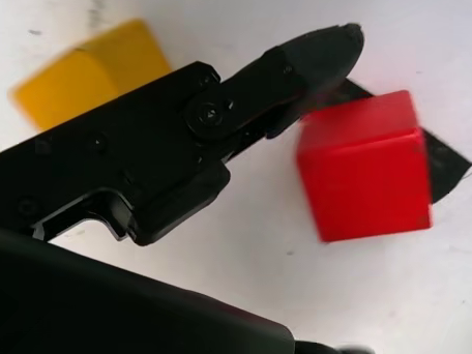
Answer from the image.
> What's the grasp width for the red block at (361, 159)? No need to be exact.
0.05 metres
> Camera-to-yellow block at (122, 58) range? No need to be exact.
0.16 metres
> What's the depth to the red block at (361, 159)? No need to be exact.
0.15 metres
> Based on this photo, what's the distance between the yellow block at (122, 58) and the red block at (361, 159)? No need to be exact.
0.10 metres
